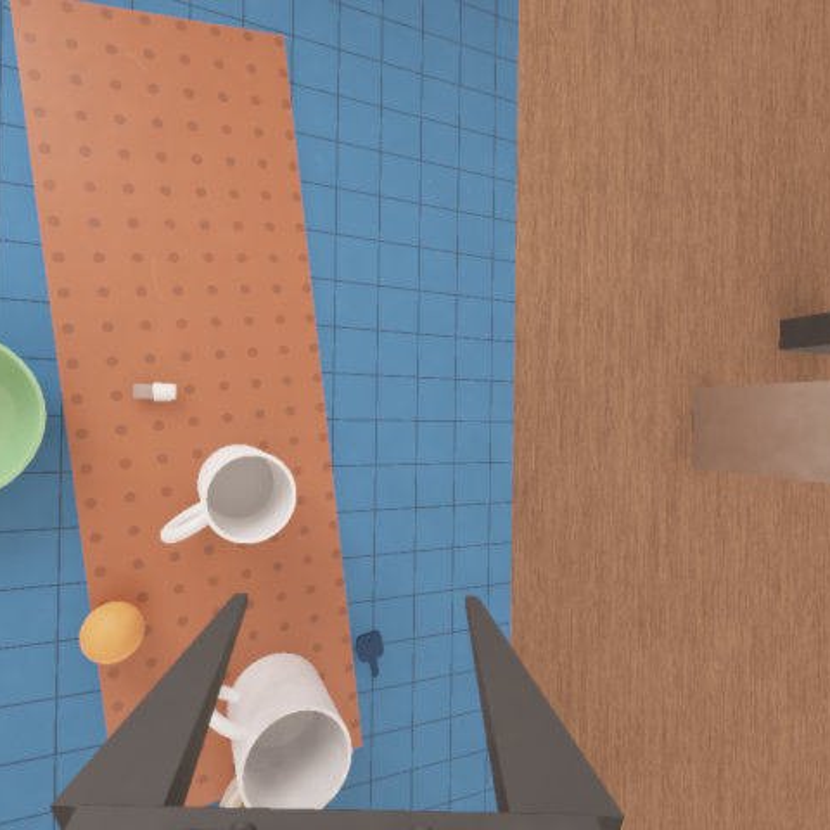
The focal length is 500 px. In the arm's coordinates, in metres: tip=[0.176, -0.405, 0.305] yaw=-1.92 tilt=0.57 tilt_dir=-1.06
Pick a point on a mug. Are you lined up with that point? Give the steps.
Mug: pixel (237, 497)
Going straight down, the gripper lands at: (243, 480)
Offset right in the image ≈ -0.004 m
Offset up in the image ≈ -0.014 m
Image right, in the arm's axes = (cos(yaw), sin(yaw)) = (cos(-1.92), sin(-1.92)) = (-0.342, -0.940)
Image up, in the arm's axes = (-sin(yaw), cos(yaw)) = (0.940, -0.342)
Move = offset right × image right + offset up × image up = -0.004 × (-0.342, -0.940) + (-0.014) × (0.940, -0.342) = (-0.012, 0.009) m
Goal = tip + move = (0.176, -0.405) + (-0.012, 0.009) = (0.164, -0.396) m
Length of the move = √((-0.012)² + 0.009²) = 0.015 m
Lined up (within 0.02 m)? 0.015 < 0.02, so yes
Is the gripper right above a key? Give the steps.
Key: pixel (370, 649)
Going straight down, the gripper lands at: (243, 480)
Offset right in the image ≈ 0.127 m
Offset up in the image ≈ -0.175 m
Image right, in the arm's axes = (cos(yaw), sin(yaw)) = (cos(-1.92), sin(-1.92)) = (-0.342, -0.940)
Image up, in the arm's axes = (-sin(yaw), cos(yaw)) = (0.940, -0.342)
Move = offset right × image right + offset up × image up = 0.127 × (-0.342, -0.940) + (-0.175) × (0.940, -0.342) = (-0.208, -0.060) m
Goal = tip + move = (0.176, -0.405) + (-0.208, -0.060) = (-0.032, -0.465) m
Length of the move = √((-0.208)² + (-0.060)²) = 0.216 m
Lined up (within 0.02 m)? 0.216 ≥ 0.02, so no
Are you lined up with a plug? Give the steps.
Plug: pixel (154, 391)
Going straight down, the gripper lands at: (243, 480)
Offset right in the image ≈ -0.073 m
Offset up in the image ≈ 0.079 m
Image right, in the arm's axes = (cos(yaw), sin(yaw)) = (cos(-1.92), sin(-1.92)) = (-0.342, -0.940)
Image up, in the arm's axes = (-sin(yaw), cos(yaw)) = (0.940, -0.342)
Move = offset right × image right + offset up × image up = -0.073 × (-0.342, -0.940) + 0.079 × (0.940, -0.342) = (0.099, 0.042) m
Goal = tip + move = (0.176, -0.405) + (0.099, 0.042) = (0.275, -0.363) m
Length of the move = √(0.099² + 0.042²) = 0.108 m
Lined up (within 0.02 m)? 0.108 ≥ 0.02, so no
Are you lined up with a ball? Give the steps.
Ball: pixel (111, 632)
Going straight down, the gripper lands at: (243, 480)
Offset right in the image ≈ -0.101 m
Offset up in the image ≈ -0.106 m
Image right, in the arm's axes = (cos(yaw), sin(yaw)) = (cos(-1.92), sin(-1.92)) = (-0.342, -0.940)
Image up, in the arm's axes = (-sin(yaw), cos(yaw)) = (0.940, -0.342)
Move = offset right × image right + offset up × image up = -0.101 × (-0.342, -0.940) + (-0.106) × (0.940, -0.342) = (-0.065, 0.131) m
Goal = tip + move = (0.176, -0.405) + (-0.065, 0.131) = (0.111, -0.274) m
Length of the move = √((-0.065)² + 0.131²) = 0.146 m
Lined up (within 0.02 m)? 0.146 ≥ 0.02, so no
